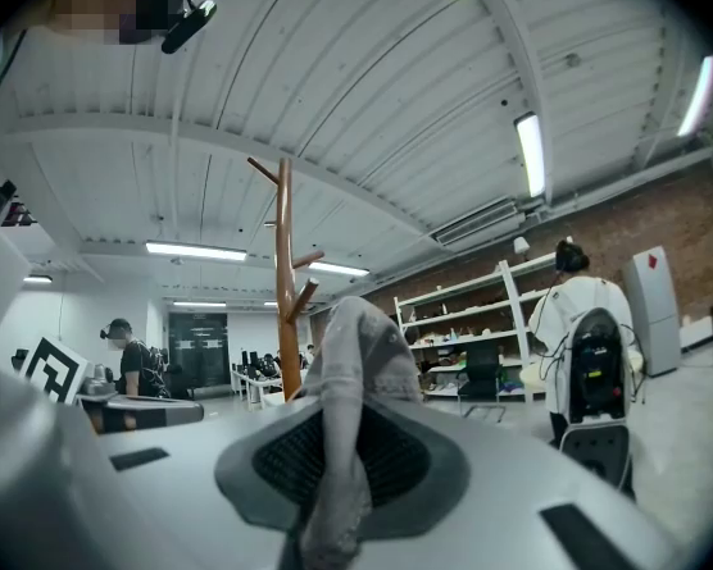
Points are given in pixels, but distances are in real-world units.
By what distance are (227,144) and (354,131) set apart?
985 millimetres

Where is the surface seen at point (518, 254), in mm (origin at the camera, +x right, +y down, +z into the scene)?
(2469, -498, 2471)

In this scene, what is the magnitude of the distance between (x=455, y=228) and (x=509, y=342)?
183.9cm

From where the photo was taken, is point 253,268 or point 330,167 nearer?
point 330,167

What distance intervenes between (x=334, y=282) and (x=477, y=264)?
9.805ft

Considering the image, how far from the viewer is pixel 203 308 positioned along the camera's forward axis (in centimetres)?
393.8

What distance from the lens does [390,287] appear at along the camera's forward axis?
4322 mm

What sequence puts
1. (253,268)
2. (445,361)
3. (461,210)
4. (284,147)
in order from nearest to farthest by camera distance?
(284,147) → (461,210) → (445,361) → (253,268)

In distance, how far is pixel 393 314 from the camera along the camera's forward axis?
162.77 inches

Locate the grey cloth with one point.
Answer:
(360,342)

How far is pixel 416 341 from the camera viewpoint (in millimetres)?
3426

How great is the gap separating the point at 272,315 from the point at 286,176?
185.40 inches

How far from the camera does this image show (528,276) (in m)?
2.271

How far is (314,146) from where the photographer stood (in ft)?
4.749

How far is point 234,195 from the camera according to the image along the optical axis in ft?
5.619

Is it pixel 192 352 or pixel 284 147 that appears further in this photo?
pixel 192 352

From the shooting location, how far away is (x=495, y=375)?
1878 mm

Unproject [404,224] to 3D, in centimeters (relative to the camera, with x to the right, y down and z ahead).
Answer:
(64.8, -81.5, 253.4)
